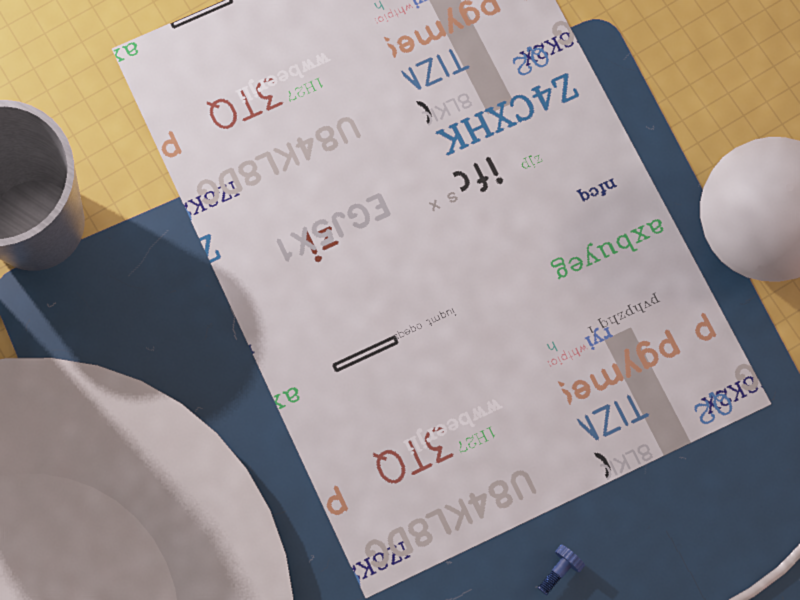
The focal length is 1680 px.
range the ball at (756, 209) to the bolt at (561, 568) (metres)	0.183
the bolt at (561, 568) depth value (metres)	0.759
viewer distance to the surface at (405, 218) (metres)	0.809
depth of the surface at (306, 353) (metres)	0.793
